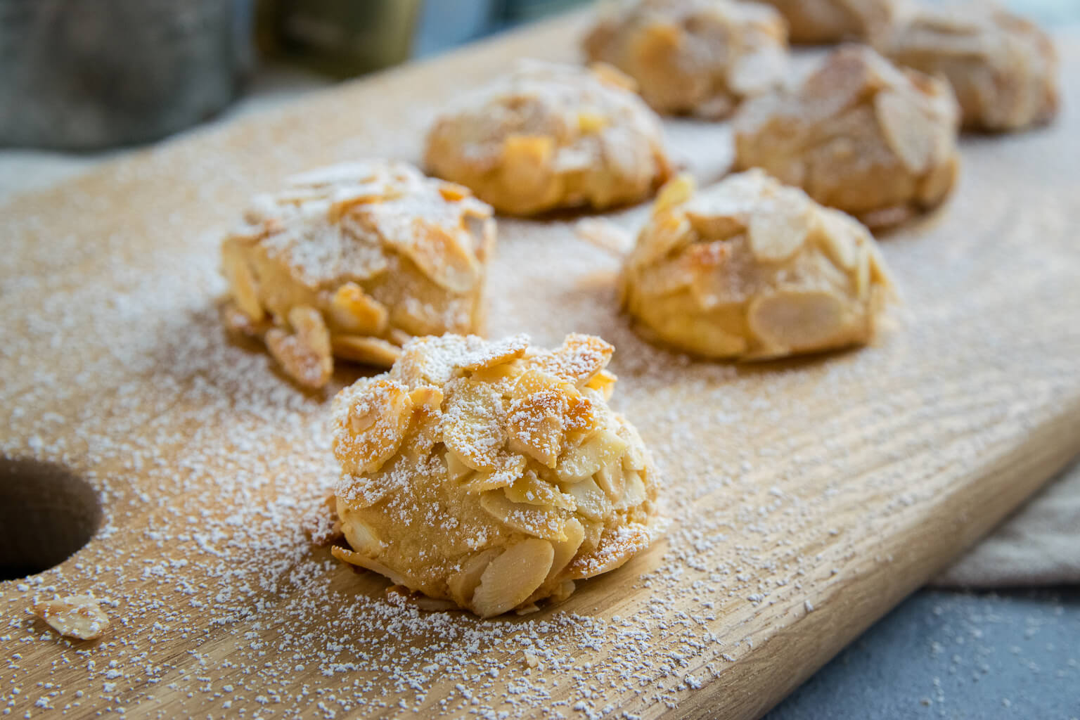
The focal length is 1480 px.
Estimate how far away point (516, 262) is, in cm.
26.4
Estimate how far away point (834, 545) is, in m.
0.204
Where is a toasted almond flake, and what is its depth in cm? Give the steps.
Pixel: (798, 318)
Edge pixels: (747, 318), (846, 318)
Size in the image = 846 - 747 = 99 px
Real size ≈ 1.6 cm
Depth = focal length · real size / size in the image = 1480 · 1.6 / 99 = 23.9 cm
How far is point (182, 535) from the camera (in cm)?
20.1
